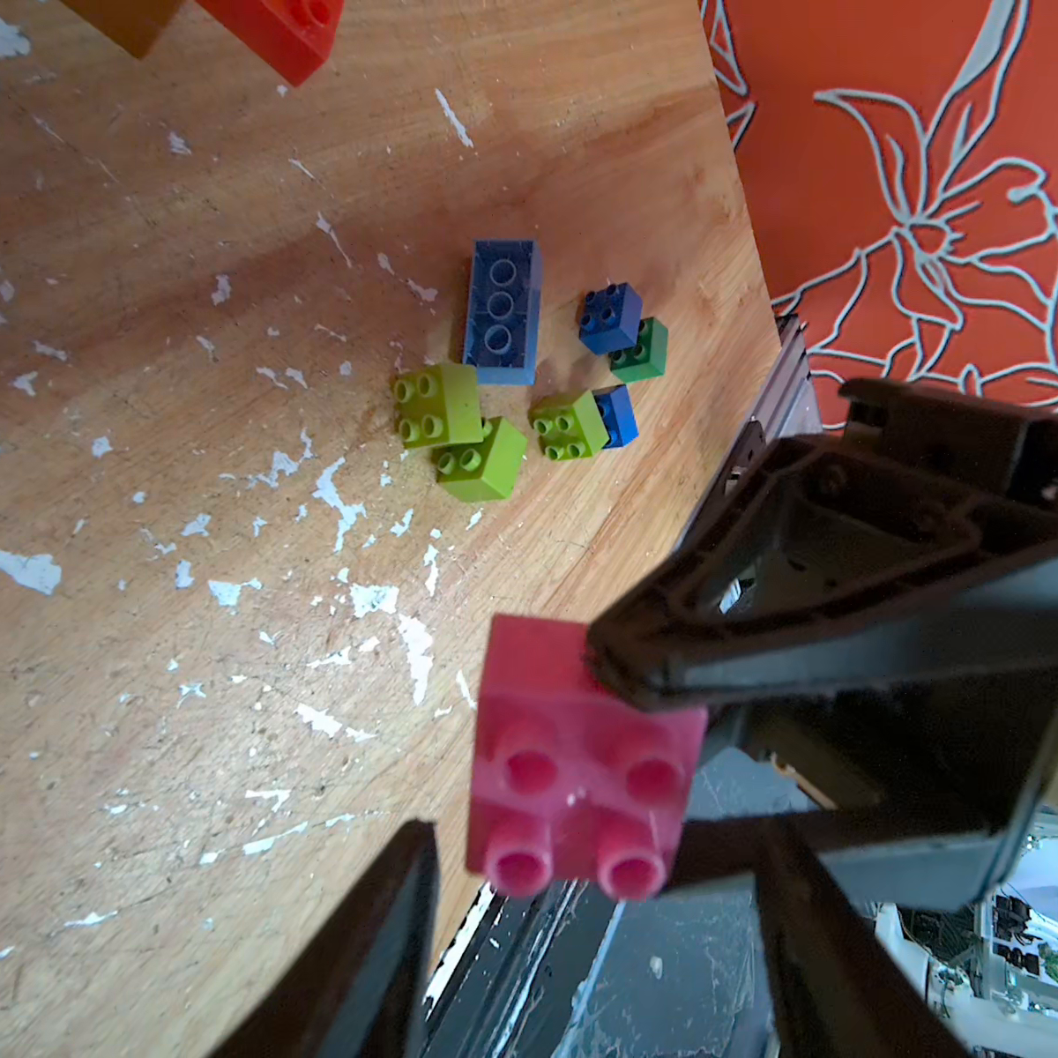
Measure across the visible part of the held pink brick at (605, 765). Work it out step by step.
Physical span ≈ 3.4 cm
Edge pixels: (474, 751), (694, 775)
Span in the image = √((694 − 474)² + (775 − 751)²) = 221 px
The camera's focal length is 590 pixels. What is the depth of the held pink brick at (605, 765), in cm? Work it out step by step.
Distance = focal length × physical span / span in the image = 590 × 3.4 / 221 = 9.1 cm
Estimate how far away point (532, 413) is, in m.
0.33
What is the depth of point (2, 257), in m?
0.16
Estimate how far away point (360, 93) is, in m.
0.26
